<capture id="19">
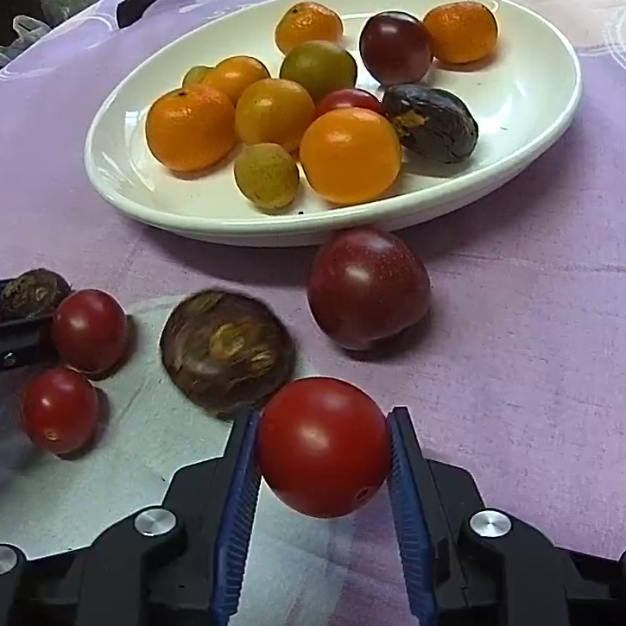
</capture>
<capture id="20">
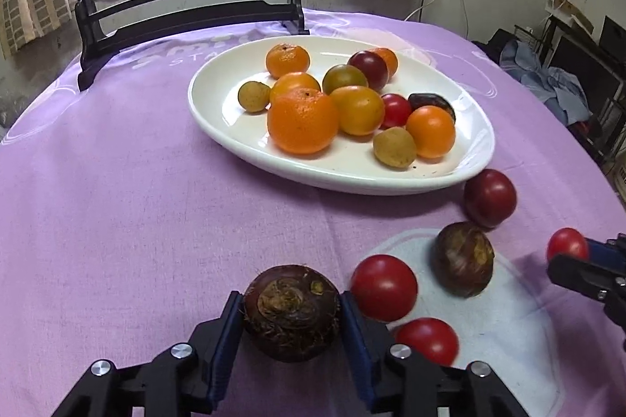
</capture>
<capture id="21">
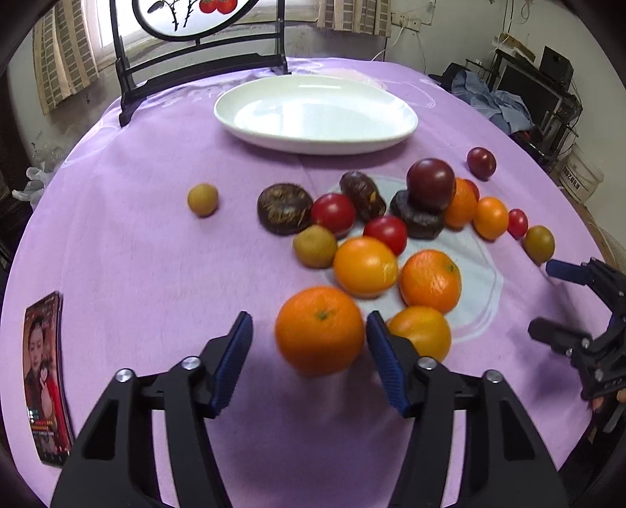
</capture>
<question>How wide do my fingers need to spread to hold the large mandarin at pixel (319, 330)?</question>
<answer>around 4.2 cm</answer>
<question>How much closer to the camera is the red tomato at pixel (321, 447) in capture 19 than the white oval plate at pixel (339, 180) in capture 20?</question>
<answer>2.6 cm</answer>
